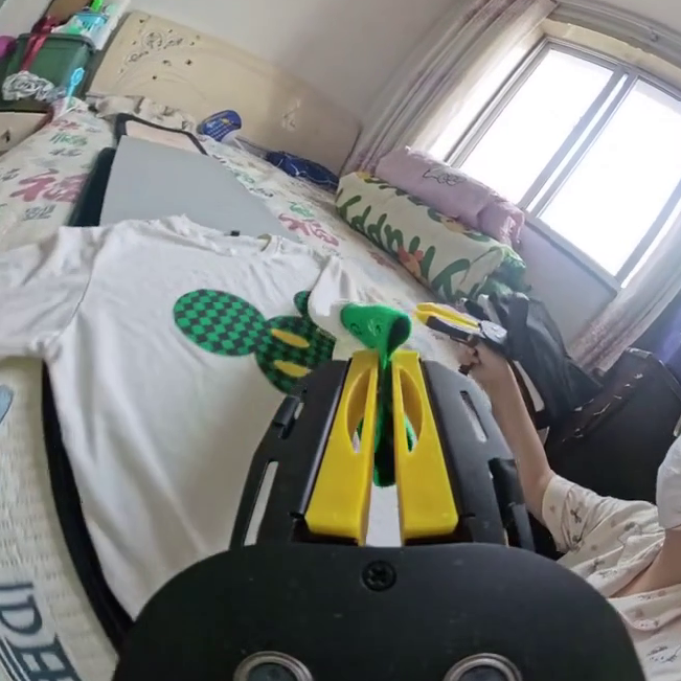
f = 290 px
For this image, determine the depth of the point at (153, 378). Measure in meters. About 0.283 m from the camera.
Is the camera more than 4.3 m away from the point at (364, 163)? nope
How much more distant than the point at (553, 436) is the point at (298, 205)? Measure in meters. It's 0.434 m deeper.
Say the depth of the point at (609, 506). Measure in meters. Roughly 0.349 m.
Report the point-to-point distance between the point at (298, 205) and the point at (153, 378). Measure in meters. The distance is about 1.230 m.
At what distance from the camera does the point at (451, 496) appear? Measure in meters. Its depth is about 0.063 m.
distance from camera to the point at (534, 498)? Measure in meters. It's 0.490 m away.
